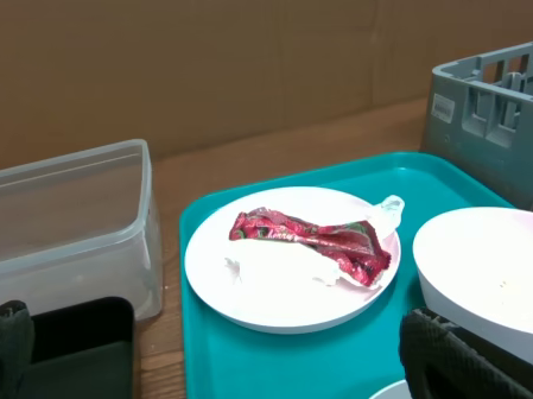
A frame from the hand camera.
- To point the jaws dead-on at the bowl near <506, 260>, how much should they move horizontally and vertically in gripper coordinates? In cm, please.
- The alignment correction needed for the bowl near <506, 260> in the tool frame is 21.1 cm to the right and 9.9 cm down.
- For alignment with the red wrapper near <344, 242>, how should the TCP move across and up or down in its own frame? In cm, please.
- Move 10.0 cm to the right and 10.1 cm down.
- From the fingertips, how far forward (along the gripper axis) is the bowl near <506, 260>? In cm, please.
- About 15.7 cm.
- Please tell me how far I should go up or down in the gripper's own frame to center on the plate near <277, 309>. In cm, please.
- The up/down move of the end effector in its own frame that lines it up with the plate near <277, 309> is 14.6 cm down.
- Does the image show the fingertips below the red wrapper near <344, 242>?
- Yes.
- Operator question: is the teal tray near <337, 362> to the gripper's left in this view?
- no
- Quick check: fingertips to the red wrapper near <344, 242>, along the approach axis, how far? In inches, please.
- About 7.2 in along the axis.
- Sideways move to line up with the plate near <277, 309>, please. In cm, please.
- 4.6 cm to the right.
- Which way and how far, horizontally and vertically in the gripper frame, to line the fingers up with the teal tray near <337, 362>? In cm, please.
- To line the gripper up with the teal tray near <337, 362> in its own frame, it should move 8.1 cm to the right and 14.9 cm down.
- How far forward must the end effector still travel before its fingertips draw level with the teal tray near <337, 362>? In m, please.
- Something like 0.110 m.
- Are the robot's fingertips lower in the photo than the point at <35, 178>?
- Yes.
